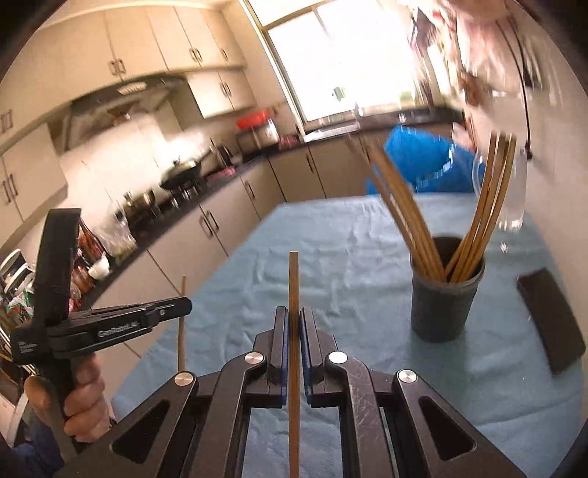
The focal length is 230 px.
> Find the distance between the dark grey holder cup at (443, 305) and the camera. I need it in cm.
Depth: 17.2 cm.
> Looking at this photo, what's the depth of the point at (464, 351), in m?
Around 0.180 m.
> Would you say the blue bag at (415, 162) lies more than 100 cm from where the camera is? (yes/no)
No.
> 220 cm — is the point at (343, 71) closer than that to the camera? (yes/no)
Yes.
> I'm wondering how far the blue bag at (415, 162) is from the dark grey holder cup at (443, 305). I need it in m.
About 0.659 m apart.
